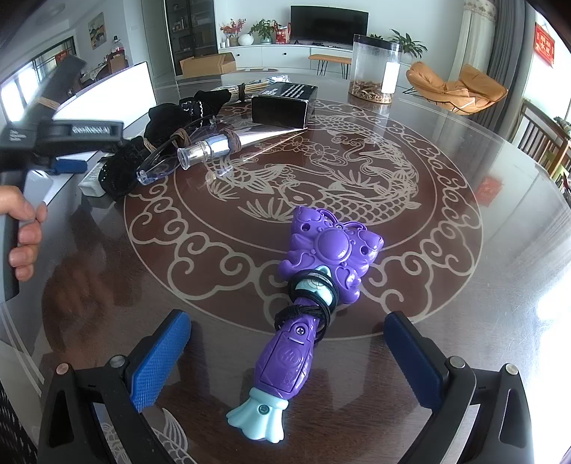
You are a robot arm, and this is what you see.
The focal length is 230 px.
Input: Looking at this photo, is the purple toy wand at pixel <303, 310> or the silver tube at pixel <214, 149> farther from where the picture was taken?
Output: The silver tube.
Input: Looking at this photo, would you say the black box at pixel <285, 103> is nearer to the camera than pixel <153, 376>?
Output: Nope.
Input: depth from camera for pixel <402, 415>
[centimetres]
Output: Approximately 7.7 cm.
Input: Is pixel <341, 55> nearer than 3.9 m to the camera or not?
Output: Yep.
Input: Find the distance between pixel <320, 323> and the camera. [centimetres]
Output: Approximately 9.5 cm.
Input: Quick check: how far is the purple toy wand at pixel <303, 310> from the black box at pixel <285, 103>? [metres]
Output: Approximately 0.195 m.
